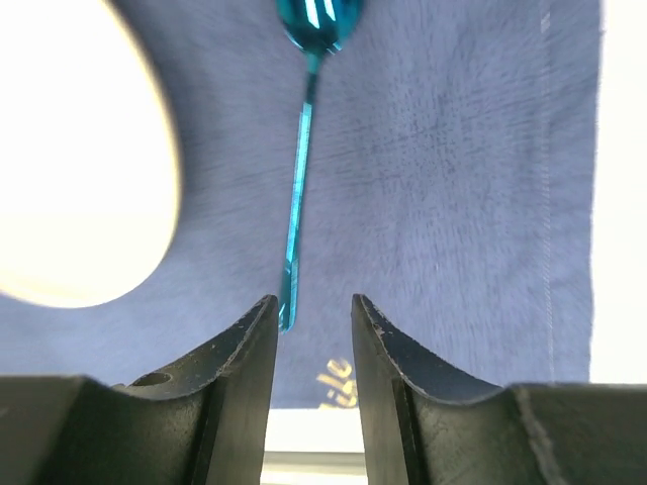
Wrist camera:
Work out how far point [481, 115] is from the camera's viewpoint. (Unit: cm) Roughly is fine. Return JSON.

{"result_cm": 17}

Tell me the distance from the viewpoint to point [515, 172]. (Unit: cm) Roughly is fine. Return JSON.

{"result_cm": 18}

What's the range from the camera to point [554, 103]? (Unit: cm) Roughly is fine. Return JSON.

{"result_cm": 16}

